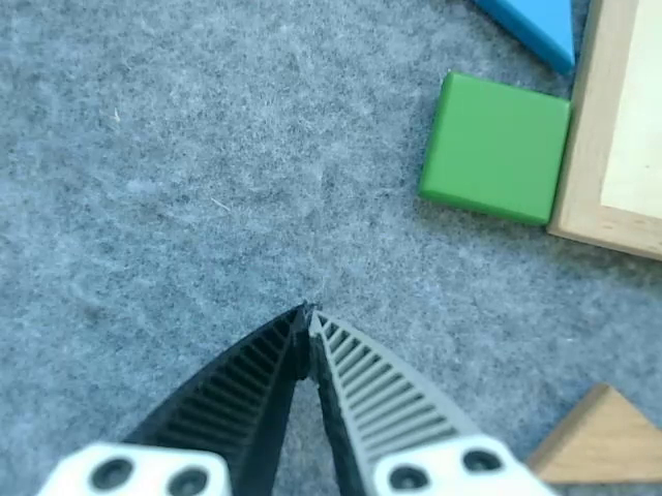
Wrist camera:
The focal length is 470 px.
What does the green square measure across? Round it. Reply in plain English.
Answer: The green square has a width of 0.04 m.
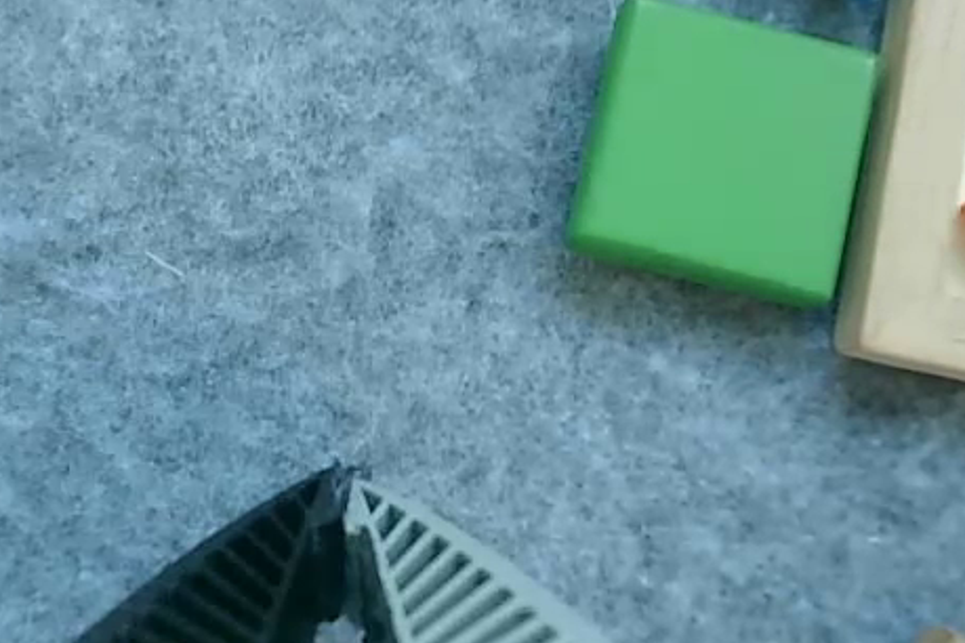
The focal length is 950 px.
What does the green square block measure across? Round it. Reply in plain English.
Answer: The green square block has a width of 0.04 m.
